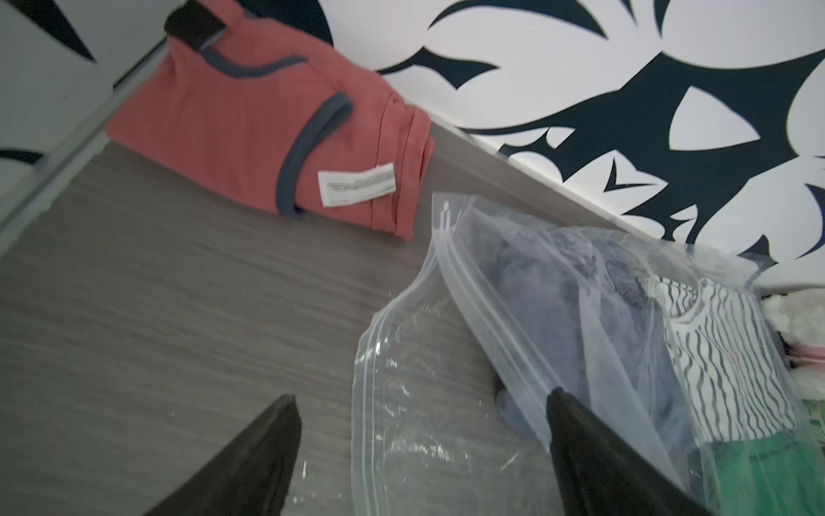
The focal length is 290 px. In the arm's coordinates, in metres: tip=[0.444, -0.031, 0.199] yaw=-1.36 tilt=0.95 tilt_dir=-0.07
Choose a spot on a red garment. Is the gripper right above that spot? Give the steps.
Red garment: pixel (224, 127)
Where the gripper would land: (339, 401)
Error right in the picture: about -0.126 m
Error up in the picture: about 0.205 m
Picture right, in the arm's axes = (cos(yaw), sin(yaw)) = (cos(-1.36), sin(-1.36)) = (0.209, -0.978)
Picture up, in the arm's axes = (-sin(yaw), cos(yaw)) = (0.978, 0.209)
Move = error right * picture right + error up * picture up = -0.126 * (0.209, -0.978) + 0.205 * (0.978, 0.209) = (0.174, 0.166) m
Target = tip + move = (0.444, -0.031) + (0.174, 0.166) = (0.618, 0.135) m
Distance to move = sqrt(0.174^2 + 0.166^2) = 0.240 m
Lined up (within 0.02 m)? 0.240 >= 0.02, so no
